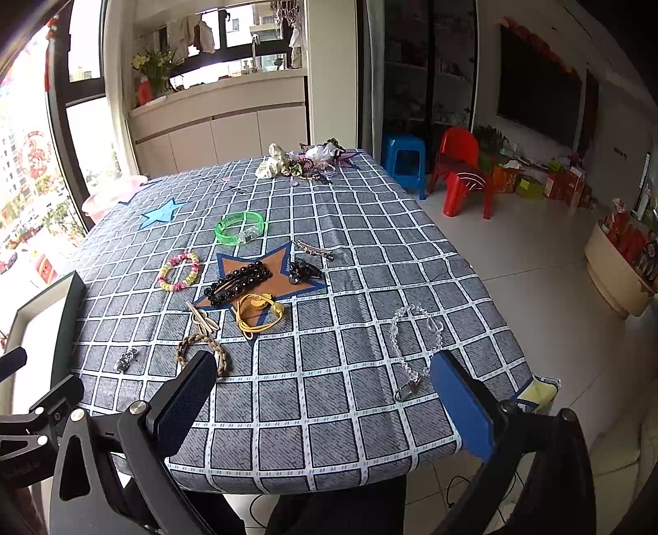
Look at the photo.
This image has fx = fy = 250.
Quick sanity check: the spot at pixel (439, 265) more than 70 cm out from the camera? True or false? false
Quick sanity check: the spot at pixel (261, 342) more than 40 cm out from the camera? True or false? false
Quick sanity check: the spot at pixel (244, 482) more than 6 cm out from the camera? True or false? true
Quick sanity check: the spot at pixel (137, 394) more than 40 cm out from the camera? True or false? false
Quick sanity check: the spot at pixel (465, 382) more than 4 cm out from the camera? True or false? true
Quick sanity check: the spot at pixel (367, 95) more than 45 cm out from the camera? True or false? true
